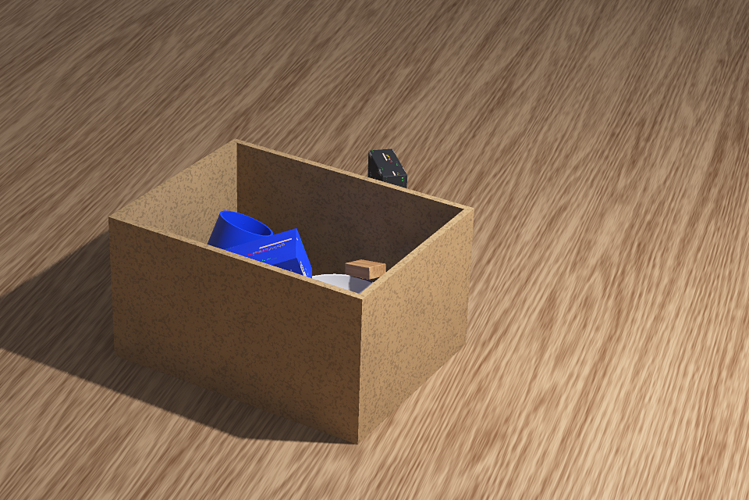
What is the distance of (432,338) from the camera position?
2.479 meters

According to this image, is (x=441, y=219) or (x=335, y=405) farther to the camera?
(x=441, y=219)

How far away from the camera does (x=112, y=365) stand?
2.511 meters

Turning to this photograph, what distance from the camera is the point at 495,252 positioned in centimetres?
283.2

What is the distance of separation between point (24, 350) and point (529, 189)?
3.062 feet

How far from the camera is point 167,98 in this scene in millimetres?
3316

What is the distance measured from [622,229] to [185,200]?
0.757 meters

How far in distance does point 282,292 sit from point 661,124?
46.77 inches

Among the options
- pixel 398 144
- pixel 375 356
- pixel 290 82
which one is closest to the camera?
pixel 375 356

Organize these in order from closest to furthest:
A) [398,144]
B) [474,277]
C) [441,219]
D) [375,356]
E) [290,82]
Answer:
[375,356] < [441,219] < [474,277] < [398,144] < [290,82]

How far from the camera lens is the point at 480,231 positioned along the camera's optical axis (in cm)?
289.2

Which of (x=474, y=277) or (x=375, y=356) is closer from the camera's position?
(x=375, y=356)

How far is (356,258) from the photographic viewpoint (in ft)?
8.577

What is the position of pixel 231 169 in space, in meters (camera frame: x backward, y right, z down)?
(-2.652, -0.211, -0.118)

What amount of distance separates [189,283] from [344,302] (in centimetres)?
24.5

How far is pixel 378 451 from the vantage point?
2348 mm

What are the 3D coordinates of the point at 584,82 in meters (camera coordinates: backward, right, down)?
(-3.439, 0.402, -0.320)

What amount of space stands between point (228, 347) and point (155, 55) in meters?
1.220

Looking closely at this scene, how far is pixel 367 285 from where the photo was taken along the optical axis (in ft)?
8.235

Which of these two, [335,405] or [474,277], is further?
[474,277]

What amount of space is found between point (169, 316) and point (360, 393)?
302mm

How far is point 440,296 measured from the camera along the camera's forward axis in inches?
96.96

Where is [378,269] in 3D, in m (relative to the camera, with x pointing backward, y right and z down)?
(-2.501, 0.006, 0.028)
